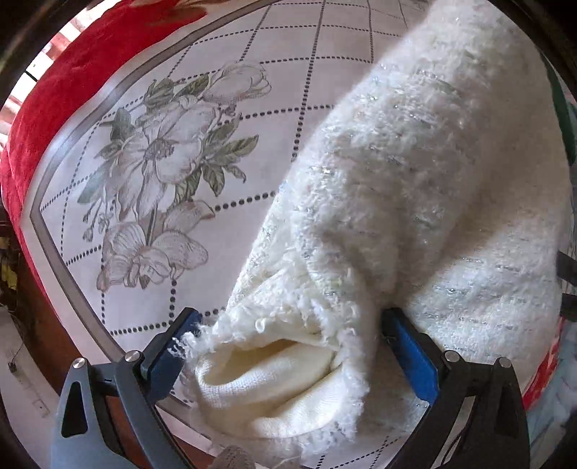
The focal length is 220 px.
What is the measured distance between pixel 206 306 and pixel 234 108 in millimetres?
121

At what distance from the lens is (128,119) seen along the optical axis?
0.354 ft

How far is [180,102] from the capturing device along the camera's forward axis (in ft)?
0.37

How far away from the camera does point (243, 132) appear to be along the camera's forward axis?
0.12 metres

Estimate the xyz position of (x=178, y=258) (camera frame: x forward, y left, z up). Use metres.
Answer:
(0.108, 0.061, -0.008)

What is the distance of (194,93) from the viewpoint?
0.11 meters

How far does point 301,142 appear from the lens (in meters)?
0.12

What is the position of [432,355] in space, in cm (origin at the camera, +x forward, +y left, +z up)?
(6.1, -5.3, -4.2)

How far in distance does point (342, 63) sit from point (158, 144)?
0.474 feet

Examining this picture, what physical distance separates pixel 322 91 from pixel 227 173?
86mm

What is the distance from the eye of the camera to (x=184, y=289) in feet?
0.35

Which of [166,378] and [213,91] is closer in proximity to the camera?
[166,378]

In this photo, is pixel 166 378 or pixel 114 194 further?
pixel 114 194

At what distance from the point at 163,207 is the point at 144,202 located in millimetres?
14

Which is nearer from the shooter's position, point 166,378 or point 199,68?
point 166,378

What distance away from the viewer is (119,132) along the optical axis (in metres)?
0.11

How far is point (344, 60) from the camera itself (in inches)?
4.78
